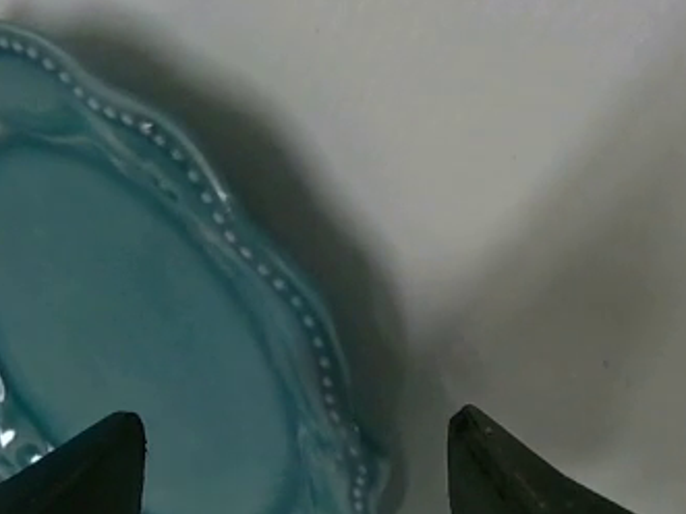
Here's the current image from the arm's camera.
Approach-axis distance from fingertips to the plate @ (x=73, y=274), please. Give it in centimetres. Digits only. 7.8
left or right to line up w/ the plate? left
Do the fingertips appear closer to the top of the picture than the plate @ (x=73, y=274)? no
